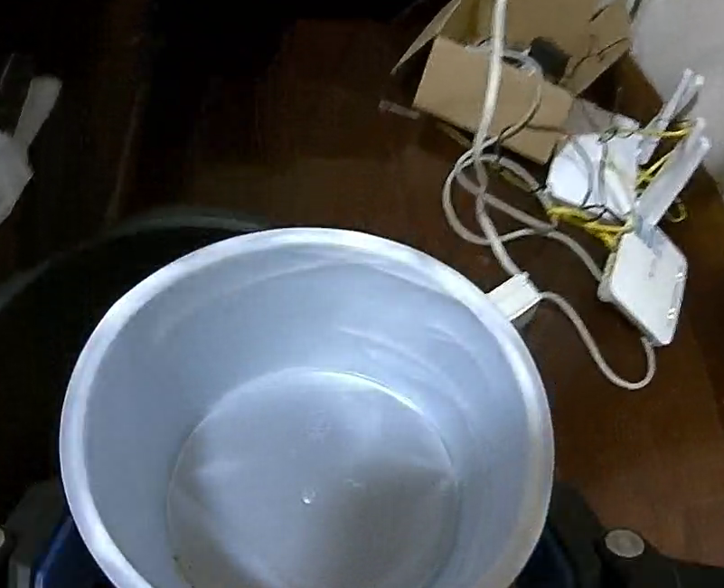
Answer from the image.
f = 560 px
<question>For my depth test, please say which of the spot at pixel column 524, row 424 and the spot at pixel column 698, row 203 is the farther object.</question>
<answer>The spot at pixel column 698, row 203.</answer>
<question>Does the camera see the spot at pixel column 465, row 25 at a greater distance than the spot at pixel column 147, row 354?</question>
<answer>Yes.</answer>
<question>the depth at the blue cup at column 305, row 462?</question>
<answer>12.1 cm.</answer>
<question>Depth-wise, the spot at pixel column 214, row 189 or the spot at pixel column 214, row 363: which comes first?</question>
<answer>The spot at pixel column 214, row 363.</answer>
<question>Guess how far the spot at pixel column 186, row 510 is from the lens.</question>
<answer>11.1 cm.</answer>
<question>What's the distance between the spot at pixel column 147, row 354 and the blue cup at column 305, row 462?</question>
<answer>4.3 cm.</answer>
